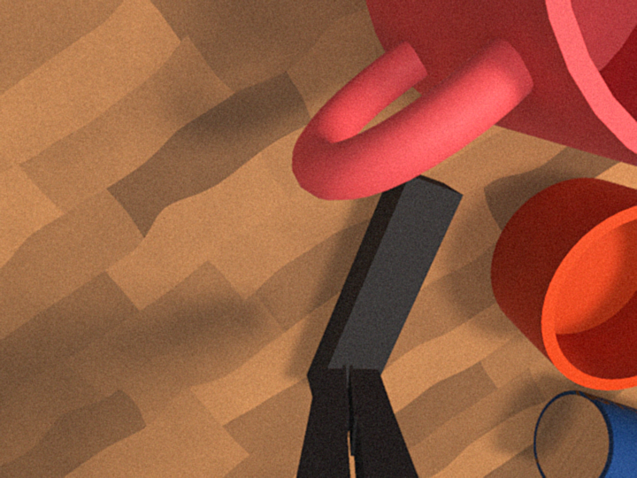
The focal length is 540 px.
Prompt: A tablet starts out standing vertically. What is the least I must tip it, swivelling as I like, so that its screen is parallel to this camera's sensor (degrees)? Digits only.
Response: 68

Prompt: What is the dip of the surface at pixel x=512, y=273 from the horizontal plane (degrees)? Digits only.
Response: 88

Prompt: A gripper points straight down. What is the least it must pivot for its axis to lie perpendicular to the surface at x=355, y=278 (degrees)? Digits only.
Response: 90

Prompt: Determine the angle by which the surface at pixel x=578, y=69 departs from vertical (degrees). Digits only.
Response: 90

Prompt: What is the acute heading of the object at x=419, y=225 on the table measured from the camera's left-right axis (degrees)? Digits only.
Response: 69

